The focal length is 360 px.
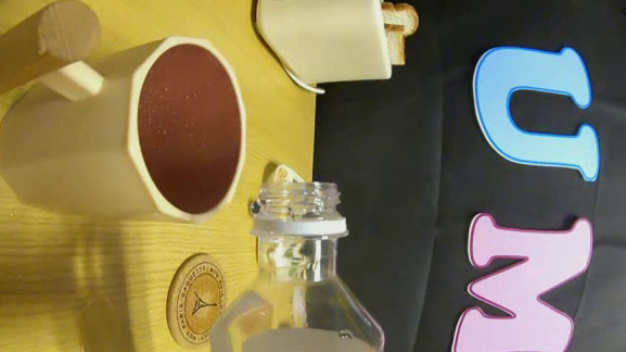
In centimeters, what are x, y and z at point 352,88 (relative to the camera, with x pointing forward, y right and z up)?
(70.2, 7.9, 20.5)

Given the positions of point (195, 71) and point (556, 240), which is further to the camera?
point (556, 240)

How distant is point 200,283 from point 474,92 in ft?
2.090

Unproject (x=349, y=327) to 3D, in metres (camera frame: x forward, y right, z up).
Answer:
(0.097, 0.011, -0.051)

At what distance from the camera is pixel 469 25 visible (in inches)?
26.42

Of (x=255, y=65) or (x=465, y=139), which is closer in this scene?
(x=255, y=65)

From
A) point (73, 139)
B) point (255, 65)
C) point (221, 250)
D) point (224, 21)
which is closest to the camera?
point (73, 139)

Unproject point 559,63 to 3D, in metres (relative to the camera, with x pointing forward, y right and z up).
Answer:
(0.613, 0.539, 0.312)

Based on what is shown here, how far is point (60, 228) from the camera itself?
0.526ft

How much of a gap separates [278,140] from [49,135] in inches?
15.80

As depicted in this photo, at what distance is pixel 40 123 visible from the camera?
109 mm

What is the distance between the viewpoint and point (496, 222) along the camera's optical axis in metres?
0.611

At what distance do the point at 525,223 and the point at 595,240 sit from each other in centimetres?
18.5

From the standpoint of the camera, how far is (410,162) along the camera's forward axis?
65.9cm

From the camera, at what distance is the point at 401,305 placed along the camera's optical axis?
63.2 centimetres

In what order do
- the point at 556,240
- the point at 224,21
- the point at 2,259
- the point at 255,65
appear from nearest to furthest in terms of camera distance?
the point at 2,259
the point at 224,21
the point at 255,65
the point at 556,240

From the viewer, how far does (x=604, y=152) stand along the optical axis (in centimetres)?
57.1

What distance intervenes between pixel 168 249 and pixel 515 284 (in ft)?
2.092

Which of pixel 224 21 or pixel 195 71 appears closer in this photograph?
pixel 195 71

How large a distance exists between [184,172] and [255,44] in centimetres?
35.1

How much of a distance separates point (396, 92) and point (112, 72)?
2.116 feet

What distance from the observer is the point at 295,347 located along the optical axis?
0.292ft

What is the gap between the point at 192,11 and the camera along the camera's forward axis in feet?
1.002
